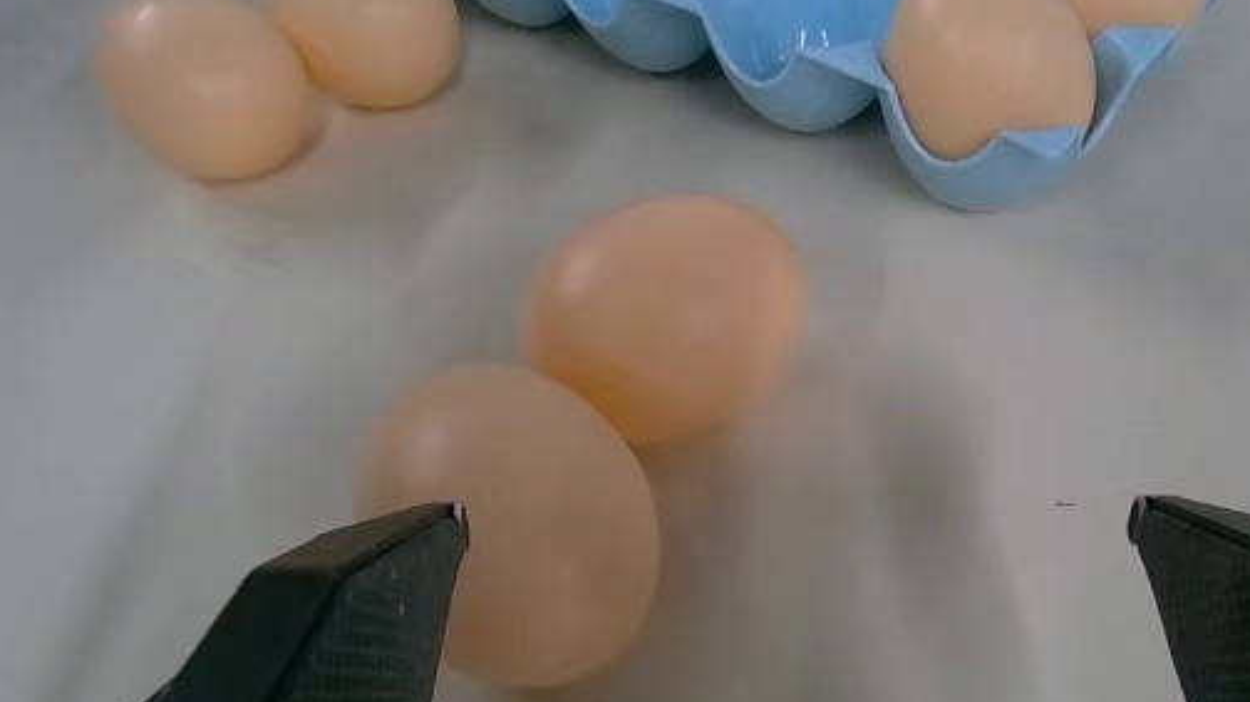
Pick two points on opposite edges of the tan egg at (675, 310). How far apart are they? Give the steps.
Real size ≈ 4.2 cm
Edge pixels: (577, 233), (770, 385)
Size in pixels = √((770 - 577)² + (385 - 233)²) = 246 px
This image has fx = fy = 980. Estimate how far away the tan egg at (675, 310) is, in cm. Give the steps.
Depth = focal length × real size / size in pixels = 980 × 4.2 / 246 = 16.7 cm
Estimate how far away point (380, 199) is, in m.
0.230
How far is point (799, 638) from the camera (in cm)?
15.1
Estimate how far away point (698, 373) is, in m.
0.163
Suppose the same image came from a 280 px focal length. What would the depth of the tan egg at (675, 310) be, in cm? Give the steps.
Depth = focal length × real size / size in pixels = 280 × 4.2 / 246 = 4.8 cm
